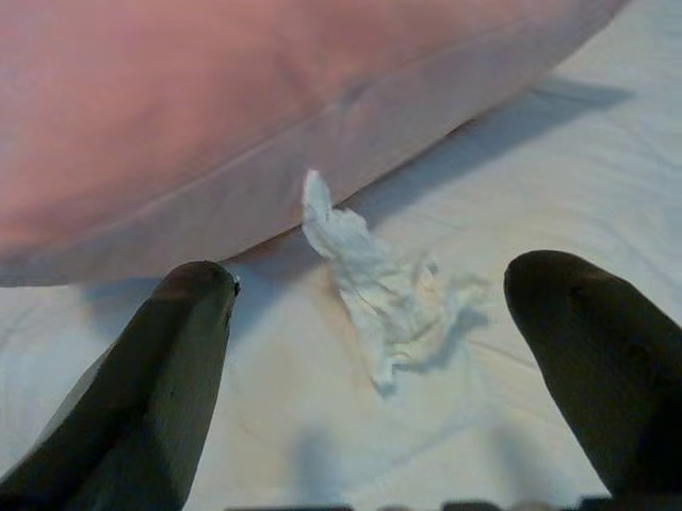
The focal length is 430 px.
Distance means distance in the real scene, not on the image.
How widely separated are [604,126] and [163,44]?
0.309 metres

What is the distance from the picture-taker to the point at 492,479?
174mm

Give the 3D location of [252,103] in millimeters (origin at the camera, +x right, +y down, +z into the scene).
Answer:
(-34, -56, 166)

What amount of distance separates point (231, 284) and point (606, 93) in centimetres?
37.4

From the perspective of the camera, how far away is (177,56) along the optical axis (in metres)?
0.156

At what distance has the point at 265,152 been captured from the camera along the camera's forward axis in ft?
0.568

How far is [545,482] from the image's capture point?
0.172 meters

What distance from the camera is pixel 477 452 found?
0.592 ft

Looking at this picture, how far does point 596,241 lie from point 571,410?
199 millimetres

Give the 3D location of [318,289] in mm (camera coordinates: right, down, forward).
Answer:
(-13, 21, 231)

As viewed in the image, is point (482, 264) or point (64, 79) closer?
point (64, 79)

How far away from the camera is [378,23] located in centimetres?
19.0

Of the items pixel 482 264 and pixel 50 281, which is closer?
pixel 50 281

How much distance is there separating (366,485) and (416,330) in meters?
0.073

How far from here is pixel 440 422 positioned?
18.9 centimetres

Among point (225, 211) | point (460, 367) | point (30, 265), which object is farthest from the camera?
point (460, 367)

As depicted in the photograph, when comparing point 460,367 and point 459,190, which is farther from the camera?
point 459,190

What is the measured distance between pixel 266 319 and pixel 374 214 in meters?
0.090

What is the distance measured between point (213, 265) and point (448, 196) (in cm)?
20.6

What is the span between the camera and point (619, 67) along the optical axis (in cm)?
37.9

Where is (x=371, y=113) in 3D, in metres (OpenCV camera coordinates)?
(0.014, -0.064, 0.201)

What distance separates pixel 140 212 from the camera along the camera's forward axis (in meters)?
0.144

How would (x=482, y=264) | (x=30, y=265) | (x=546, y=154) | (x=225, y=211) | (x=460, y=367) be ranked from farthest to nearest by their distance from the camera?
(x=546, y=154) → (x=482, y=264) → (x=460, y=367) → (x=225, y=211) → (x=30, y=265)
